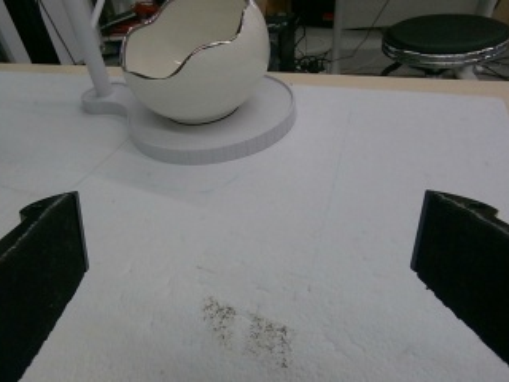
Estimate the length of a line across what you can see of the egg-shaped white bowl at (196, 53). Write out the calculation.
Real span: about 12.9 cm
Edges: (121, 62), (268, 62)
Span in the image = 268 - 121 = 147 px
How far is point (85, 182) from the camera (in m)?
0.296
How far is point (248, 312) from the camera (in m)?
0.183
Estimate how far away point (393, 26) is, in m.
1.058
